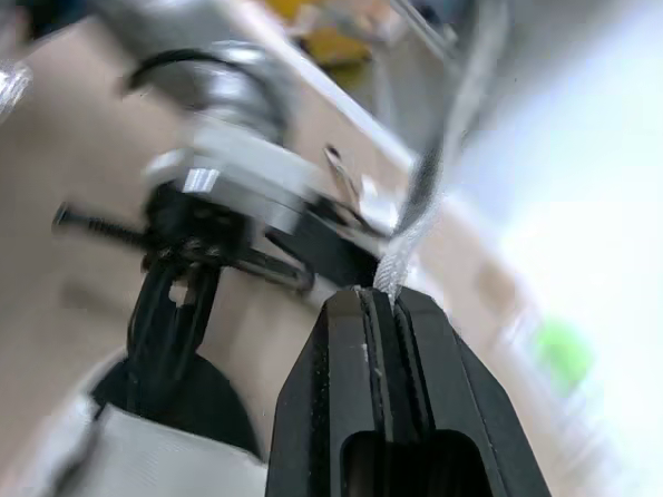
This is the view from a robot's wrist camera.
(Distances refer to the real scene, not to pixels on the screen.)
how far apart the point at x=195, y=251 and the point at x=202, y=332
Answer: Looks like 4.1 centimeters.
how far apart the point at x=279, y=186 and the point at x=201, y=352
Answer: Looks like 13.1 centimeters.
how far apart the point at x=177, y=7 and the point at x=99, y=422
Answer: Looks like 20.9 centimeters.
